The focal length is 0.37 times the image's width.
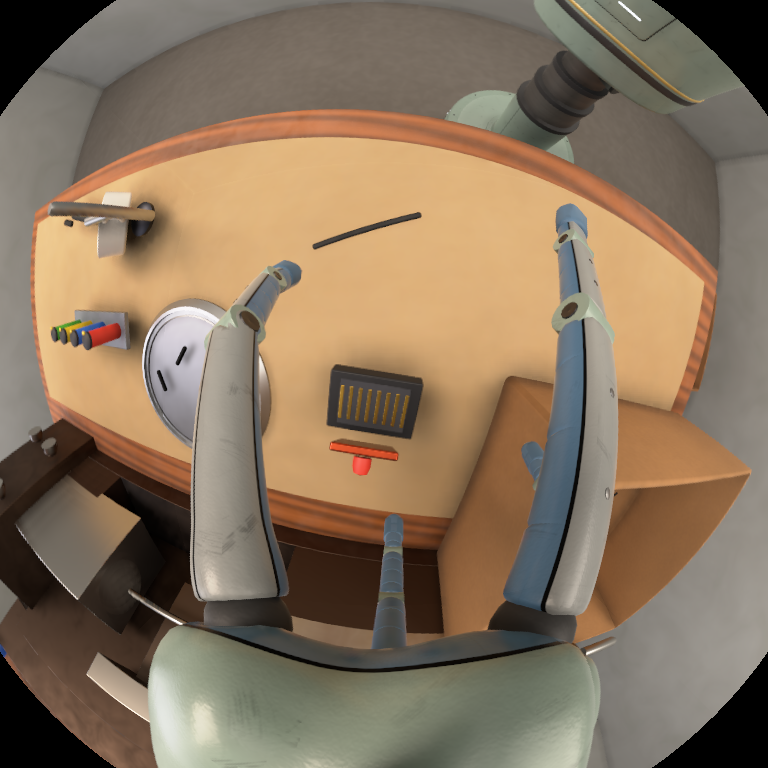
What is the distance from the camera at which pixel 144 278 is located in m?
0.31

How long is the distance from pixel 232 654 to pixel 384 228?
335 mm

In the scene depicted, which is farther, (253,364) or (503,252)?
(503,252)

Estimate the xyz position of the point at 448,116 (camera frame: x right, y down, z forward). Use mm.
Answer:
(188, -778, 543)

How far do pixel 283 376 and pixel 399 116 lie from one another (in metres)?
0.37

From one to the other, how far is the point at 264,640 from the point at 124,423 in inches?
25.87

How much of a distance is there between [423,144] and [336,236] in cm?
15.8

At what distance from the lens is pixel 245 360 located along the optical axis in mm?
61

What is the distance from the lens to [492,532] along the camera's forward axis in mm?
280

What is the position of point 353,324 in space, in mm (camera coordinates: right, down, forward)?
(-36, -70, 325)

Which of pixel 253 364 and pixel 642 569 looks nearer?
pixel 253 364

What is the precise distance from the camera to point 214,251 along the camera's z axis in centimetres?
29.5

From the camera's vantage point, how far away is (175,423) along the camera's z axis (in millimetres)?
385

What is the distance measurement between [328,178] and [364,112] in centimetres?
10.7

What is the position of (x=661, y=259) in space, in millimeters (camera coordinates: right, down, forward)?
(429, -193, 253)

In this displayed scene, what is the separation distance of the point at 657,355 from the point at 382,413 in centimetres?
45.8

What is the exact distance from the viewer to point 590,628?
1.027ft

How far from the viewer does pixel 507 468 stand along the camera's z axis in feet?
0.94

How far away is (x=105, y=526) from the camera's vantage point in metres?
0.30

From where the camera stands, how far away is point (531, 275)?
0.29 m

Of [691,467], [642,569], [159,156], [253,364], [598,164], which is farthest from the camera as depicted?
[598,164]

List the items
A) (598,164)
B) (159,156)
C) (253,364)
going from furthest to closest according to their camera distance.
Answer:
(598,164) > (159,156) > (253,364)

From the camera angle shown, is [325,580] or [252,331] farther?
[325,580]
